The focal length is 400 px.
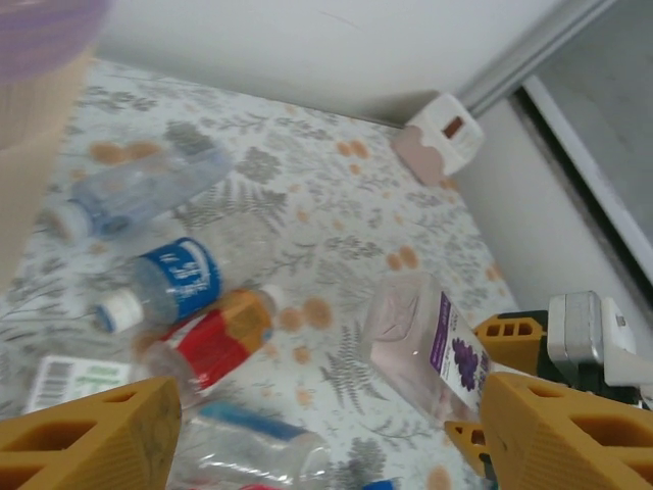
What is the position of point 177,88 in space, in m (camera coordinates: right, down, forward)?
(-0.180, -0.195, 0.496)

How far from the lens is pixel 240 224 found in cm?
45.2

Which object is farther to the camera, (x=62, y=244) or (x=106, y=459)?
(x=62, y=244)

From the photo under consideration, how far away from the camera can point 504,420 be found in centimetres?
8.3

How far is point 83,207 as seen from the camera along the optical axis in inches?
12.47

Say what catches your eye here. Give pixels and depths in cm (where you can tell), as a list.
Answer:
- white cap (121, 310): 29.8 cm
- red-label bottle (219, 342): 31.5 cm
- clear bottle (144, 195)

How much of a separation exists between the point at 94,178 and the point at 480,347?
333mm

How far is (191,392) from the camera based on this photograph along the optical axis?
29.8 cm

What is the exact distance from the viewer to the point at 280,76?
0.64 m

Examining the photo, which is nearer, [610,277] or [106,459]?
[106,459]

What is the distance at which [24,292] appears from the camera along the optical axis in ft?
1.00

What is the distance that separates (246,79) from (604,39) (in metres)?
0.65

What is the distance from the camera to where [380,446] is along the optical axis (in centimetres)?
42.8

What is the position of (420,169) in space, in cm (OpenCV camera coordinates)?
(18.1, -13.8, 73.4)

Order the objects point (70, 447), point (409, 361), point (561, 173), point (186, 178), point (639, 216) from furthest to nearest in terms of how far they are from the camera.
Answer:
point (561, 173) → point (639, 216) → point (186, 178) → point (409, 361) → point (70, 447)

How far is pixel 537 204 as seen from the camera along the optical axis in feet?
2.73

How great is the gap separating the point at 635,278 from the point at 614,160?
0.21 metres

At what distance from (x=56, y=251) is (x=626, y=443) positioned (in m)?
0.38
